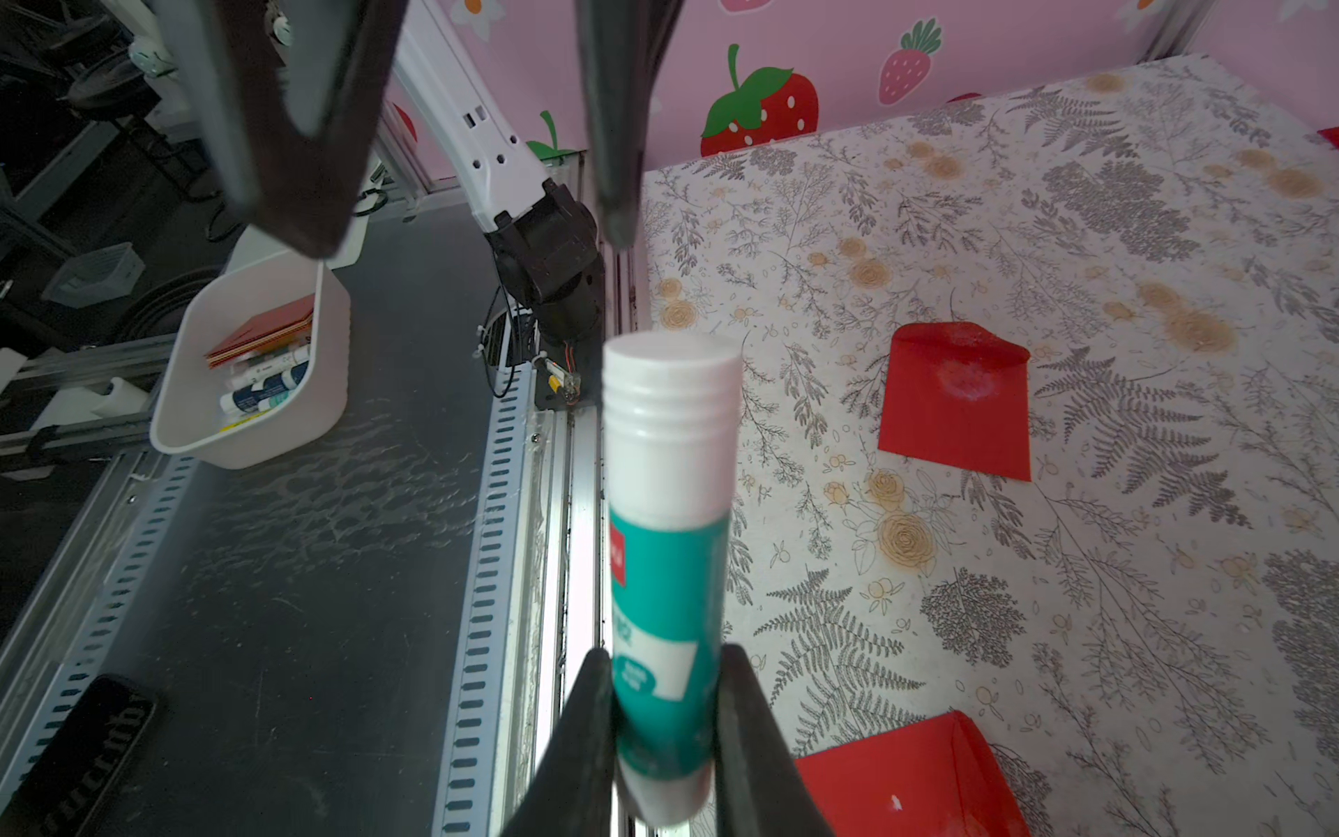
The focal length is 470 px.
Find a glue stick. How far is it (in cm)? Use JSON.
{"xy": [671, 376], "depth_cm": 6.1}
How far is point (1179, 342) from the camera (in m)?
0.382
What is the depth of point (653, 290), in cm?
51.0
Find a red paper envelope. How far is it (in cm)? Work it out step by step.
Position in the image: (955, 396)
Endpoints: (953, 465), (971, 323)
Size in pixels = sqrt((971 - 953)^2 + (465 - 323)^2) = 143 px
Actual size: about 11.1 cm
Distance = focal length * actual size / size in pixels = 470 * 11.1 / 143 = 36.5 cm
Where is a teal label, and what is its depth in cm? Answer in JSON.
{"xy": [667, 568], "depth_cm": 6.8}
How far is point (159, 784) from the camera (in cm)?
34.0
